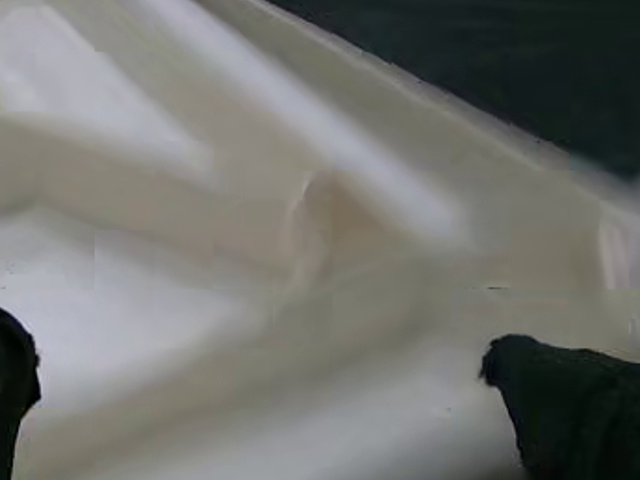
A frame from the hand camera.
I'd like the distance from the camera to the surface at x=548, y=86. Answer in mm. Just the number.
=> 348
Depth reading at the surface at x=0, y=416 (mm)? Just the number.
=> 86
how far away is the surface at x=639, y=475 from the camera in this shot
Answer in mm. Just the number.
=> 76
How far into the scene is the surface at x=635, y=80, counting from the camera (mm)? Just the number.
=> 361
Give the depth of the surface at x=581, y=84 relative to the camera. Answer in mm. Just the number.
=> 353
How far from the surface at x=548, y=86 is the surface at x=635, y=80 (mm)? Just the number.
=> 43
